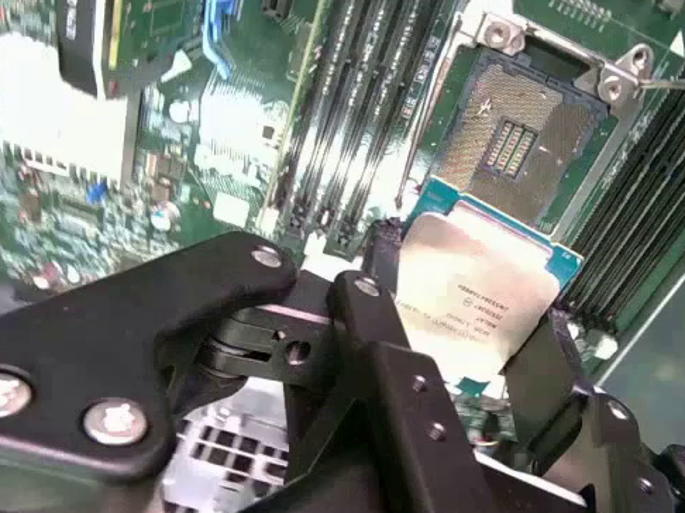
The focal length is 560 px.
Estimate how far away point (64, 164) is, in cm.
22.8
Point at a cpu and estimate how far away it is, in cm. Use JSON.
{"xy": [460, 279], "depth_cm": 14.5}
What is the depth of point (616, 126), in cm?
21.5
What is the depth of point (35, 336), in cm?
6.6
